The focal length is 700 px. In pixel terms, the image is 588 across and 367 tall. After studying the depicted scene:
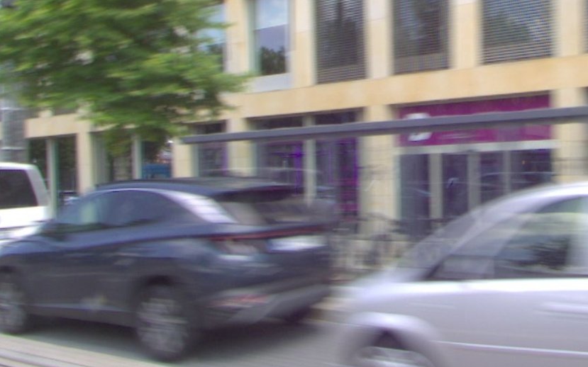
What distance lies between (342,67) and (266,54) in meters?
5.11

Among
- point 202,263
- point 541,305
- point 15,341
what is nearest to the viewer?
point 541,305

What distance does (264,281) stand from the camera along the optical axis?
6571 mm

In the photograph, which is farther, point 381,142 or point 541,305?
point 381,142

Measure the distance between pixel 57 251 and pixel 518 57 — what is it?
1176 cm

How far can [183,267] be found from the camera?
6.60 meters

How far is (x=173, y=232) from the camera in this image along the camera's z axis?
6.82 metres

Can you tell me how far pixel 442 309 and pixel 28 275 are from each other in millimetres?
5420

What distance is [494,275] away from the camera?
4471 mm

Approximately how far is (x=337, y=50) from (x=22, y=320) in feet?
43.7

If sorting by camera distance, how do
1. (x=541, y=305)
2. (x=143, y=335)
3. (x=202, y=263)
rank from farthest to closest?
(x=143, y=335) → (x=202, y=263) → (x=541, y=305)

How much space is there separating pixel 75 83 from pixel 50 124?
15.5m

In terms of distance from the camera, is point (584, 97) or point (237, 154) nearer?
point (584, 97)

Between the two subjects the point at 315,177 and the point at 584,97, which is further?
the point at 315,177

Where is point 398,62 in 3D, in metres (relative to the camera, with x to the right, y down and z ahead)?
(2.78, -3.10, 18.49)

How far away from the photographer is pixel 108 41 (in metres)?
14.3

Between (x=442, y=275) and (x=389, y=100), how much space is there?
14181 millimetres

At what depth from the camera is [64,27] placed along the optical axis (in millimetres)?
14098

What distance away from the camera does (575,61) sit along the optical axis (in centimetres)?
1473

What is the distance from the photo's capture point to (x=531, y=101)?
15853 mm

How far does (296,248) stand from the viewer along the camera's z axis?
6851 millimetres

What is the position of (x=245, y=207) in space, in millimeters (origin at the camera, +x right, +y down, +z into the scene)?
(-429, 216, 6873)

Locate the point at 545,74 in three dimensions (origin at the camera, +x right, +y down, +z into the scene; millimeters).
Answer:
(5709, -2443, 15238)
